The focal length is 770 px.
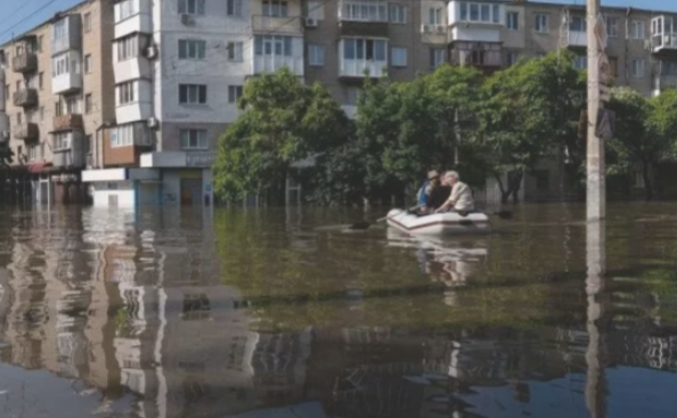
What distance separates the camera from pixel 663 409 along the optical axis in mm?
4477

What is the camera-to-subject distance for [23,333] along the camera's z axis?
669 cm

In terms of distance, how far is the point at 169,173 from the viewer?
54.1 metres

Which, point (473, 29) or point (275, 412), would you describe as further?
point (473, 29)

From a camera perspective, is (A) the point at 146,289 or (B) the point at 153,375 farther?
(A) the point at 146,289

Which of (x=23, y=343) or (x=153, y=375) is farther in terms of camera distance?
(x=23, y=343)

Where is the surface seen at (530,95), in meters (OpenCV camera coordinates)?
(11.79, -7.00, 47.65)

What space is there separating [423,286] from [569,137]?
42.8 metres

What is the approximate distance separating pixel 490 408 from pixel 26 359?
3436mm

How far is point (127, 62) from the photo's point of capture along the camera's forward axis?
5485 cm

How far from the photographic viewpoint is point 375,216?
31.4 metres

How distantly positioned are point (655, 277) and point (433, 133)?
34.1 m

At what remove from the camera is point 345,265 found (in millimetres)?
12133

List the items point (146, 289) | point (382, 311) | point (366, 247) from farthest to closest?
point (366, 247) → point (146, 289) → point (382, 311)

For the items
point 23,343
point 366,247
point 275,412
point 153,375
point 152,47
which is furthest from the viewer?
point 152,47

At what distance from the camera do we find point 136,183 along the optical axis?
179ft

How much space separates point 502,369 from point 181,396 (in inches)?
86.3

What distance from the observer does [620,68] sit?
6393 cm

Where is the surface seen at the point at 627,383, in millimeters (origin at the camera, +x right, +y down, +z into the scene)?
(1857, 1122, 5008)

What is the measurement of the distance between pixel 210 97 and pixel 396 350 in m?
50.2

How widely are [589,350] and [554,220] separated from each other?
2065 cm

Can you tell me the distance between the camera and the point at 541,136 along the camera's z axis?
4795 centimetres

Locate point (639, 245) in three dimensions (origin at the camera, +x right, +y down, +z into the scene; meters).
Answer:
(5.91, 0.72, 15.28)
